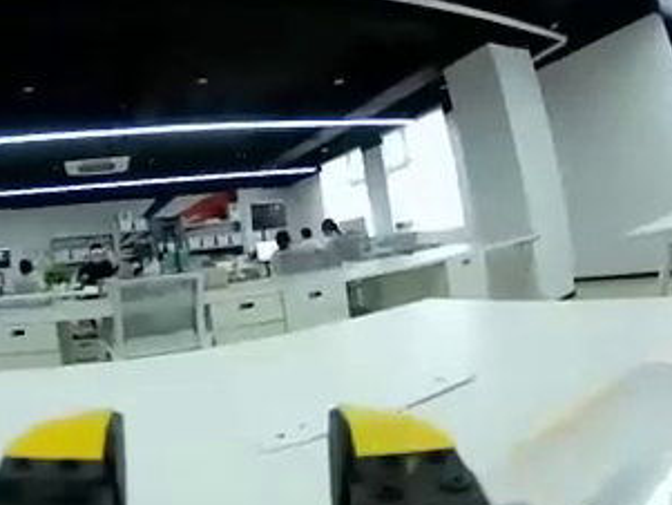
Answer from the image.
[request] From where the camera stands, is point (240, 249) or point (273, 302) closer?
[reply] point (273, 302)
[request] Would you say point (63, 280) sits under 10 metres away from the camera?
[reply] yes
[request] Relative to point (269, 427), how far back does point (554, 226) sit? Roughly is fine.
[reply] ~3.7 metres
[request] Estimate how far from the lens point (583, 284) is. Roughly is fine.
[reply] ~4.5 metres
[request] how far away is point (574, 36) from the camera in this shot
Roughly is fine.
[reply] ~4.3 metres
